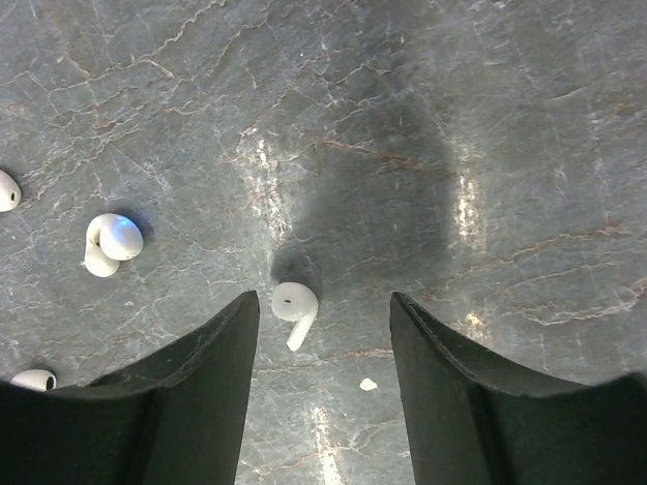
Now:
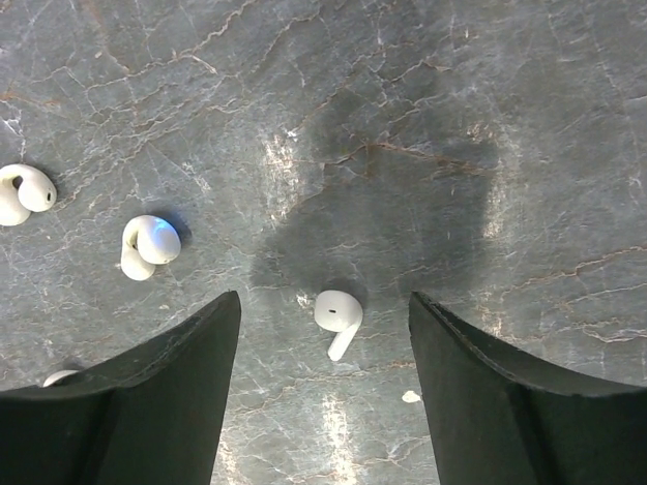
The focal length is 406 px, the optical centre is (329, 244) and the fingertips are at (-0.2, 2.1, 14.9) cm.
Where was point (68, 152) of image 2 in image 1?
[32, 153]
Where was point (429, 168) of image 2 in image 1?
[374, 163]
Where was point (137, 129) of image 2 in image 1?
[99, 131]
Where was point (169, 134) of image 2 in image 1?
[130, 135]
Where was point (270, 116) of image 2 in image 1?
[225, 117]
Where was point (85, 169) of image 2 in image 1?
[49, 169]
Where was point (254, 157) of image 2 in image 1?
[211, 156]
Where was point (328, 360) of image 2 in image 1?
[288, 351]
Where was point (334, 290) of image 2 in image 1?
[290, 282]
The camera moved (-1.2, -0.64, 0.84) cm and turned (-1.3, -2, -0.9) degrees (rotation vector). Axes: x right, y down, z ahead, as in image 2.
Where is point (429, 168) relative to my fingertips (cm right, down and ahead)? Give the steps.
In image 1: (374, 163)
Lens distortion: small
With the camera's turn undone = (374, 163) rotated by (1.3, 2, 0.9) degrees = (390, 154)
Parallax in x = 390 − 429 = -39 px
Pixels from centre = 390 − 329 = 61 px
Depth = (focal length × move right − pixels from centre × move ahead) ÷ parallax = (406 × (-1.2) − 61 × 0.84) ÷ (-39) = (-487.2 − 51.24) ÷ (-39) = -538.44 ÷ (-39) = 13.8 cm
Right of the camera = (x − centre x) × depth ÷ focal length = (429 − 329) × 13.8 ÷ 406 = 3.4 cm
Down from the camera = (y − centre y) × depth ÷ focal length = (168 − 244) × 13.8 ÷ 406 = -2.6 cm
From the fingertips = (right, down, depth) − fingertips = (3.4, -2.6, 13.8) − (-0.2, 2.1, 14.9) = (3.6, -4.7, -1.1) cm
Is that point where the fingertips would close? no
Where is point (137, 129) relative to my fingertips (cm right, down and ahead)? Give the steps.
In image 1: (99, 131)
Lens distortion: small, but the parallax is too slight for a reliable depth
Estimated depth ≈ 15.1 cm
Right of the camera = (x − centre x) × depth ÷ focal length = (137 − 329) × 15.1 ÷ 406 = -7.1 cm
Down from the camera = (y − centre y) × depth ÷ focal length = (129 − 244) × 15.1 ÷ 406 = -4.3 cm
From the fingertips = (right, down, depth) − fingertips = (-7.1, -4.3, 15.1) − (-0.2, 2.1, 14.9) = (-6.9, -6.4, 0.2) cm
Is that point where the fingertips would close? no
